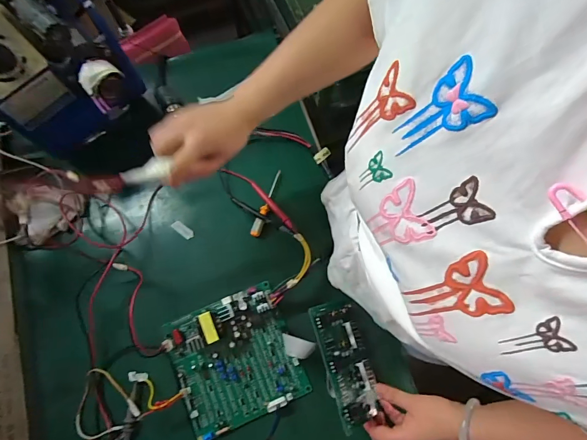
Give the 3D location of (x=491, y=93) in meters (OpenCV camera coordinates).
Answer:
(0.110, -0.071, 0.193)

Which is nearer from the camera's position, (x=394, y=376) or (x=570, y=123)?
(x=570, y=123)

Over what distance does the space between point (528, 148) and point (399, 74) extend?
9.4cm

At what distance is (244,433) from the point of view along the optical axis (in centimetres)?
49.7

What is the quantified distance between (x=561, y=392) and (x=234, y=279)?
0.459m

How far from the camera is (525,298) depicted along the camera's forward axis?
203 mm

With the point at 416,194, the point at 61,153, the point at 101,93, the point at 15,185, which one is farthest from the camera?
the point at 61,153

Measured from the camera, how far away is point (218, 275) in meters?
0.581

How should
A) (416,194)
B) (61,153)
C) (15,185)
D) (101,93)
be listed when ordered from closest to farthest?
(416,194) → (101,93) → (15,185) → (61,153)

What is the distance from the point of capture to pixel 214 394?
1.688 feet

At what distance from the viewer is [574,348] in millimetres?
188

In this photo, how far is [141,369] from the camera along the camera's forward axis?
1.721 feet

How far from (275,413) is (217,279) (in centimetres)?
22.2

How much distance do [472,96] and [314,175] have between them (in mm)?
444

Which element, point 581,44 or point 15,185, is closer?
point 581,44

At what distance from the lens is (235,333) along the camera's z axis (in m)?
0.527

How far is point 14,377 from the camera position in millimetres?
490

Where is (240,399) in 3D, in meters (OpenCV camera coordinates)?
(-0.078, 0.265, 0.514)

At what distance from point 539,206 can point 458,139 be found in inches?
2.31

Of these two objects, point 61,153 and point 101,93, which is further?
point 61,153

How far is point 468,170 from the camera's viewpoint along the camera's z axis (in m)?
0.214

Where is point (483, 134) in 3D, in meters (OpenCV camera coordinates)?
(0.112, -0.050, 0.203)

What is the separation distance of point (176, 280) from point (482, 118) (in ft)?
1.662
